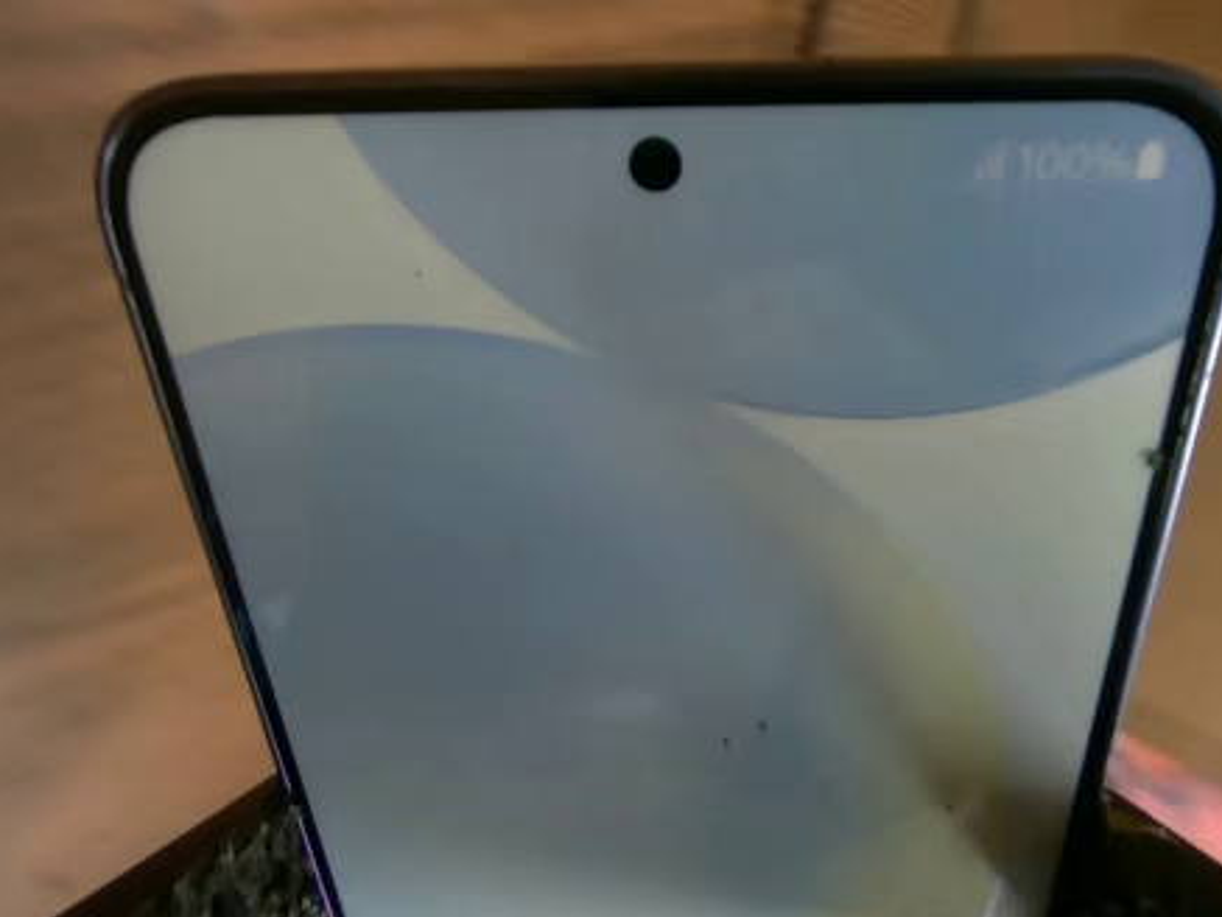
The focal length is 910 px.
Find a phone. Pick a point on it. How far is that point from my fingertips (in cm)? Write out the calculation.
Where the fingertips would meet: at (698, 826), depth ≈ 9.5 cm
Phone: at (683, 364), depth ≈ 6.4 cm
Ahead = object depth - fingertip depth = 6.4 - 9.5 = -3.1 cm
Right of the fingertips ≈ -0.1 cm
Down from the fingertips ≈ -4.4 cm
Distance = sqrt(ahead^2 + right^2 + down^2) = sqrt((-3.1)^2 + (-0.1)^2 + (-4.4)^2) = 5.4 cm
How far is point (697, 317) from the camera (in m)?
0.063
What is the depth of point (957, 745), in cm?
7.9
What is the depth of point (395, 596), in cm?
7.4
